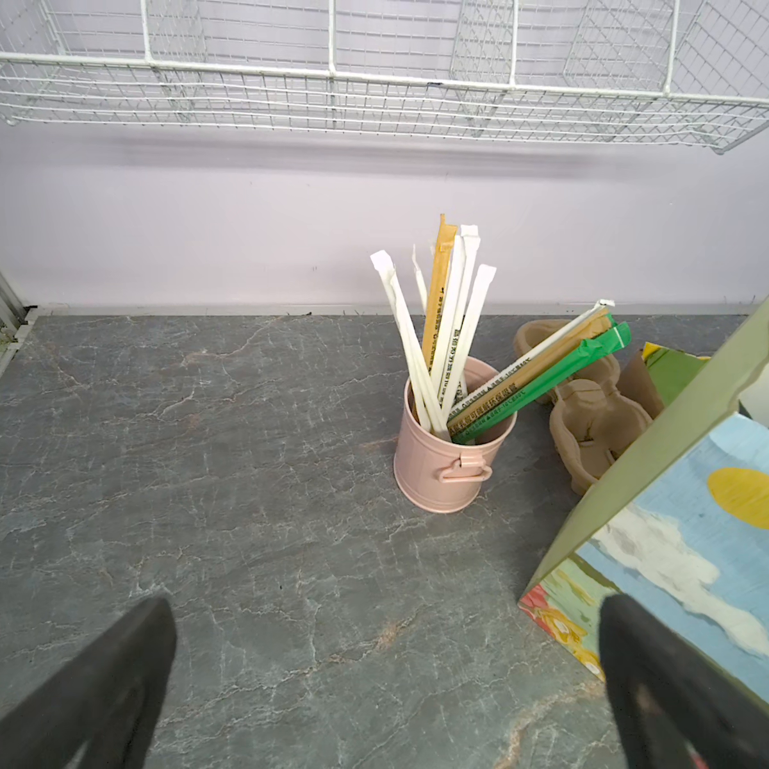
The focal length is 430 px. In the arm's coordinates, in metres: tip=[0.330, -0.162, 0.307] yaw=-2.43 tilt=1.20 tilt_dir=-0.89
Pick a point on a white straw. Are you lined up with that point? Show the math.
White straw: at (486, 270)
Going straight down, the gripper lands at: (340, 746)
Offset right in the picture: about 0.102 m
Offset up in the picture: about 0.270 m
Picture right, in the arm's axes = (cos(yaw), sin(yaw)) = (cos(-2.43), sin(-2.43)) = (-0.757, -0.653)
Picture up, in the arm's axes = (-sin(yaw), cos(yaw)) = (0.653, -0.757)
Move = offset right * picture right + offset up * picture up = 0.102 * (-0.757, -0.653) + 0.270 * (0.653, -0.757) = (0.099, -0.271) m
New position = tip + move = (0.330, -0.162) + (0.099, -0.271) = (0.429, -0.433) m
Distance to move = sqrt(0.099^2 + (-0.271)^2) = 0.289 m
Lined up (within 0.02 m)? 0.289 >= 0.02, so no
